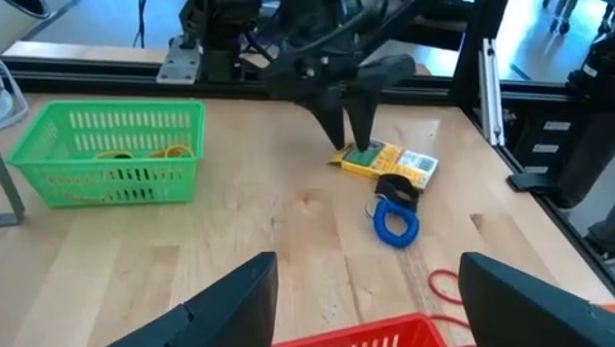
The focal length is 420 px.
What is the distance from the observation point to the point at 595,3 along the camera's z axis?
149.38 inches

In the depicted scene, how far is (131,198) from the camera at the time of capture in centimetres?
39.1

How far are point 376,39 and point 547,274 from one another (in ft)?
1.198

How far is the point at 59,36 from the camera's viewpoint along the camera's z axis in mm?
2962

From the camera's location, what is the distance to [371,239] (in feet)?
1.252

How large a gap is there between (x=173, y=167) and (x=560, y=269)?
0.361 metres

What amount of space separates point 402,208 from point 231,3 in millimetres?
329

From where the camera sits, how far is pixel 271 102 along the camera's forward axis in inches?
23.45

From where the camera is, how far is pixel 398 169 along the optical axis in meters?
0.459

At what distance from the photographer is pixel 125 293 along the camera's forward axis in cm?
31.6

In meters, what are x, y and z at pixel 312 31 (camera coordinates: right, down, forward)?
(0.006, -0.141, 0.421)

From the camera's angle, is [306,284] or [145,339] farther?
[306,284]

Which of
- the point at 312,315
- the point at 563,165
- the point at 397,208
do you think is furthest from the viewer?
the point at 563,165

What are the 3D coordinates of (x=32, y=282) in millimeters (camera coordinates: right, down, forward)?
(-206, 82, 319)

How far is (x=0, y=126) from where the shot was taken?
1.595 feet

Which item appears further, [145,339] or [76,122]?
[76,122]

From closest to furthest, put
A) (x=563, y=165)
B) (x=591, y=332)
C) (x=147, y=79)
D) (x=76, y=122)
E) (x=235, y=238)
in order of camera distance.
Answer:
(x=591, y=332) → (x=235, y=238) → (x=76, y=122) → (x=147, y=79) → (x=563, y=165)

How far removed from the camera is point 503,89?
0.654 m

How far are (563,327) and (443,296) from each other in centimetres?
28.7

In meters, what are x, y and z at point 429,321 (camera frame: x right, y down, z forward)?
(0.073, 0.088, 0.239)

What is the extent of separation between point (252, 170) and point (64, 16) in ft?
11.540

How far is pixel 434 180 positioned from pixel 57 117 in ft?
1.313

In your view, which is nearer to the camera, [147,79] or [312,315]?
[312,315]
